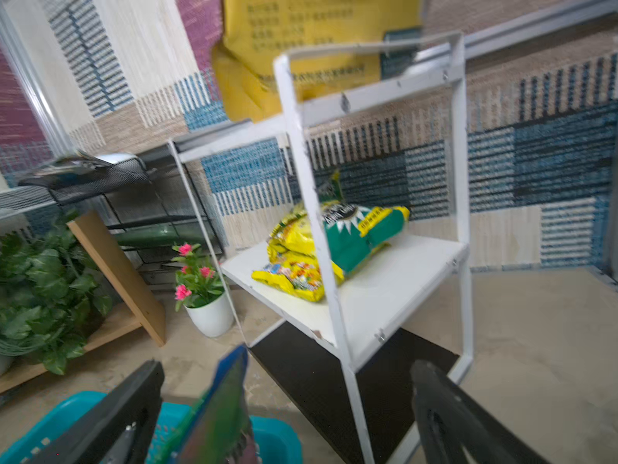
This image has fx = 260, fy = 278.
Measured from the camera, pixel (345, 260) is 27 cm away.
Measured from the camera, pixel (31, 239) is 63 cm away.
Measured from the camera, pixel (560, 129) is 47 cm away.
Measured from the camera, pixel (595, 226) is 51 cm away.
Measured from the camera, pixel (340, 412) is 35 cm away.
